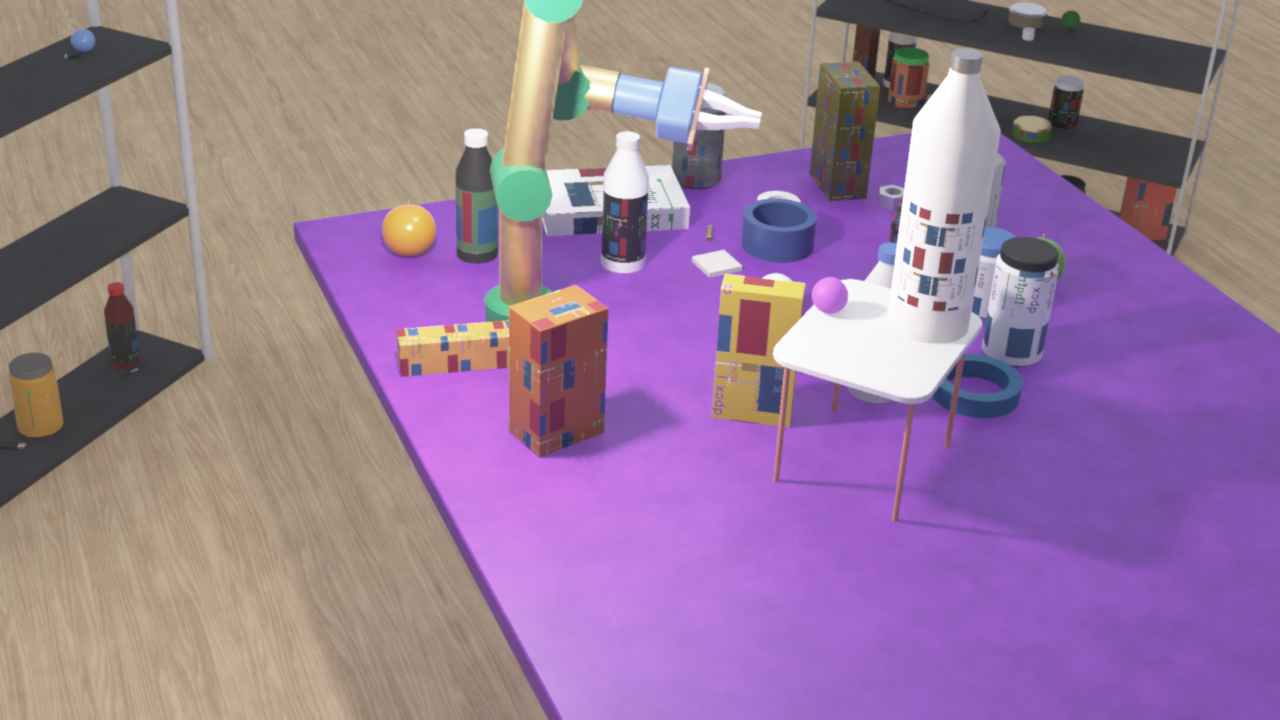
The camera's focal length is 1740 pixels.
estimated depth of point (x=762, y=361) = 1.97 m
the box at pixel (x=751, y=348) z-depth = 1.97 m
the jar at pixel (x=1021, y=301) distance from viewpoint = 2.09 m
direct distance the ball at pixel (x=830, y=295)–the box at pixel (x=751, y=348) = 0.13 m
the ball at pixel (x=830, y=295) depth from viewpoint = 1.88 m
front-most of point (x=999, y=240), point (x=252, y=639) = point (x=999, y=240)
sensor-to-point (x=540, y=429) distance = 1.92 m
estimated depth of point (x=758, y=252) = 2.36 m
